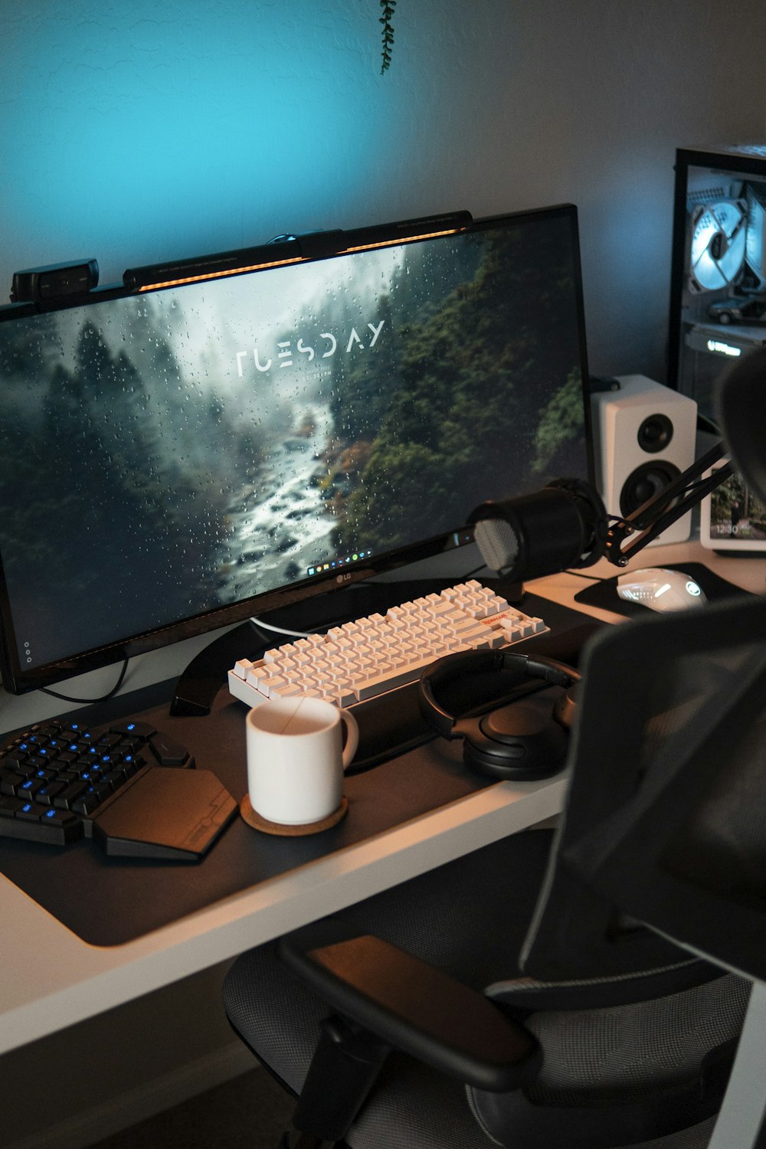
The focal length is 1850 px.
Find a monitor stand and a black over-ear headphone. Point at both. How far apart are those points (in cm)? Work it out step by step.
Monitor stand: at (305, 620), depth: about 203.3 cm
Black over-ear headphone: at (508, 724), depth: about 174.7 cm
Offset across the image: about 22.3 cm
Depth offset = 203.3 - 174.7 = 28.6 cm
Total distance = sqrt(offset across the image^2 + depth offset^2) = sqrt(22.3^2 + 28.6^2) = 36.3 cm
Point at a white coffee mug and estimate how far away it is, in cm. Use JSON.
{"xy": [298, 758], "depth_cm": 162.1}
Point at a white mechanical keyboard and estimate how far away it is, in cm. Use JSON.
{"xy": [382, 648], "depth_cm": 191.4}
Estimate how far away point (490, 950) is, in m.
1.74
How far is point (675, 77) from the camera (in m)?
2.44
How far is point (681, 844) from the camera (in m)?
1.39
